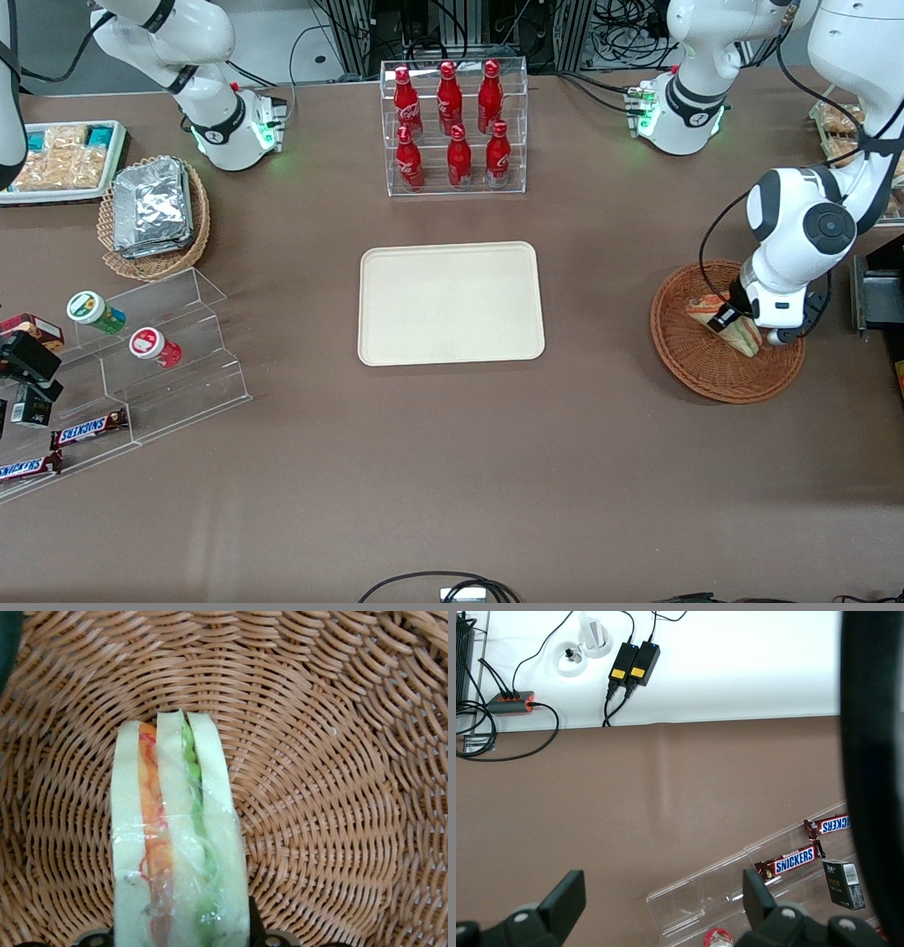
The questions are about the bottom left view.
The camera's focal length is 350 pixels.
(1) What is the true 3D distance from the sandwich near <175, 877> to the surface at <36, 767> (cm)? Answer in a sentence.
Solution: The distance of the sandwich near <175, 877> from the surface at <36, 767> is about 12.1 centimeters.
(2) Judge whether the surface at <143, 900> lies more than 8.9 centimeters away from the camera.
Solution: yes
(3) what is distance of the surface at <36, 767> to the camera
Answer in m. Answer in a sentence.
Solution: The distance between the lens and the surface at <36, 767> is 0.189 meters.
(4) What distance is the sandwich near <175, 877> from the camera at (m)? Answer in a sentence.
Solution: Relative to the camera, the sandwich near <175, 877> sits at a depth of 0.115 meters.
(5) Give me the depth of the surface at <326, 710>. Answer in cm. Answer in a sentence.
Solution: The range from the camera to the surface at <326, 710> is 18.7 centimeters.
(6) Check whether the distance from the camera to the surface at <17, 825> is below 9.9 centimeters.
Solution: no
